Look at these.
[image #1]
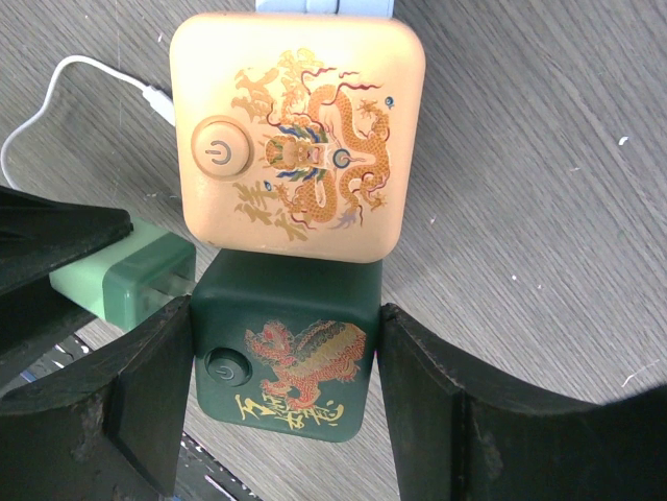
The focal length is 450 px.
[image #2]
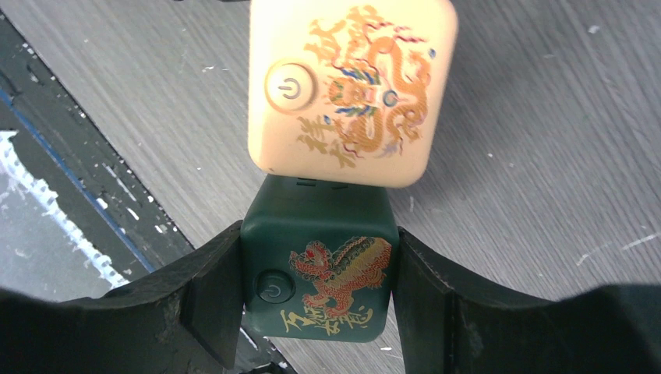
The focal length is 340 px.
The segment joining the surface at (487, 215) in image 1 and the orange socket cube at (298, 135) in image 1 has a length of 11.8 cm.
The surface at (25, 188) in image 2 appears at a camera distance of 31.6 cm.
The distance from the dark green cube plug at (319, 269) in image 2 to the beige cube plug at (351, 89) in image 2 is 6.2 cm.
